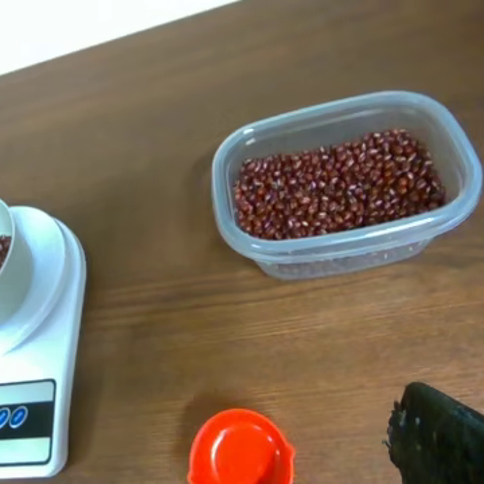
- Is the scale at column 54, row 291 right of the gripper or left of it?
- From what I can see, left.
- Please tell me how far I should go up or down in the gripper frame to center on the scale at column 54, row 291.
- Move the gripper 0.105 m down.
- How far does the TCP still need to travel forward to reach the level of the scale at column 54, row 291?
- Close to 0.220 m.
